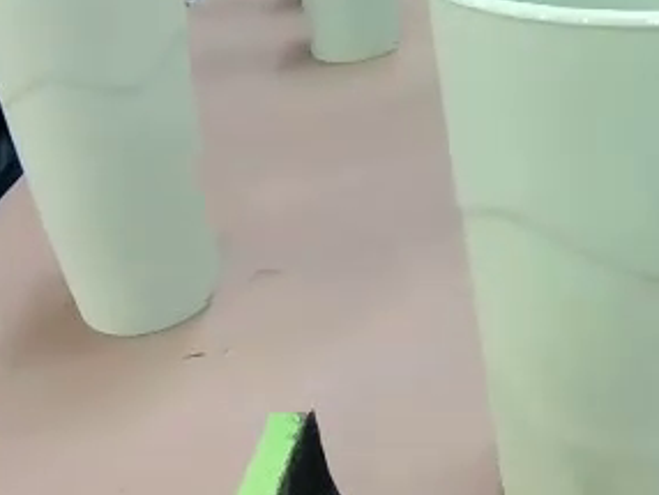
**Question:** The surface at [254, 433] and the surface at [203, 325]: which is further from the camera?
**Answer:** Looks like the surface at [203, 325].

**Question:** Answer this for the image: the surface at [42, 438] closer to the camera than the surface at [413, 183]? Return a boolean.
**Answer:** true

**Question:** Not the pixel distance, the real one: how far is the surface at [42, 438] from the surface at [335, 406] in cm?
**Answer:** That's roughly 11 cm.

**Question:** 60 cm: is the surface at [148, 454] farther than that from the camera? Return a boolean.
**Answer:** false

